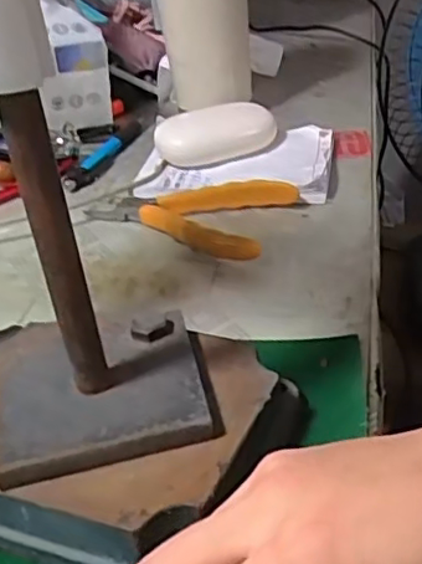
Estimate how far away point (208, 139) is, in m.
0.555
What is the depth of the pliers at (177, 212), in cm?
48.8
